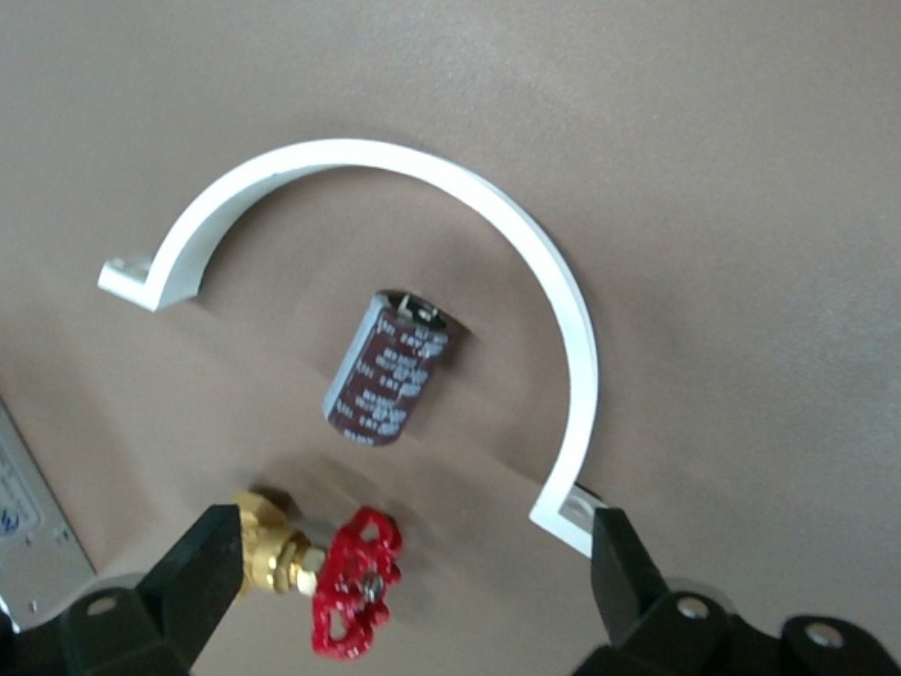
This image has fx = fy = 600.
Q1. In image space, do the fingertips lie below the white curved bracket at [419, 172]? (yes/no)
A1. Yes.

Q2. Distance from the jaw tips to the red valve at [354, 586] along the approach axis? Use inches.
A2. About 1.3 in.

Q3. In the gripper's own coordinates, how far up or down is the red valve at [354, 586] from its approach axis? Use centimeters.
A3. Down by 3.2 cm.

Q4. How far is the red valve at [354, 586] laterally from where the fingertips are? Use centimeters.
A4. Left by 2.3 cm.

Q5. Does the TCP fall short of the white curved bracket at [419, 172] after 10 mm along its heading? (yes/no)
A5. Yes.

